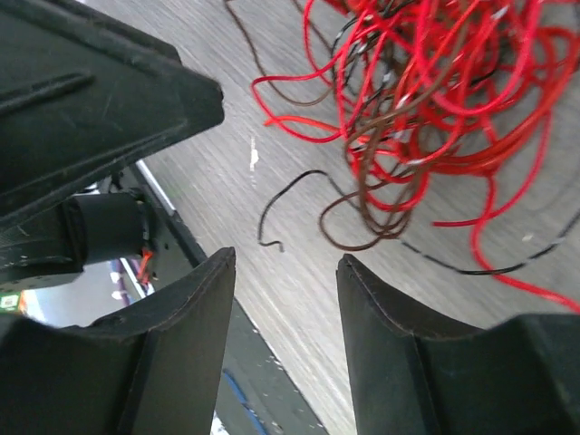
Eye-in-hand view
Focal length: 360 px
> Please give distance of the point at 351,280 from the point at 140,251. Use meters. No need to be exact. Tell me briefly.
My estimate is 0.26 m.
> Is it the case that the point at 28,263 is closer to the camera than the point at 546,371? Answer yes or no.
No
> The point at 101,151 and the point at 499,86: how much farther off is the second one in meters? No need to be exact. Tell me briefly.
Around 0.05 m deeper.
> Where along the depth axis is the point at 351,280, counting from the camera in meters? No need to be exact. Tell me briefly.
The camera is 0.12 m from the point at 351,280.
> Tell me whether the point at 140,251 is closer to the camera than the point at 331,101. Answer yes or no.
No
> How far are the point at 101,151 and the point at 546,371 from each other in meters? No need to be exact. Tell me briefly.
It's about 0.10 m.
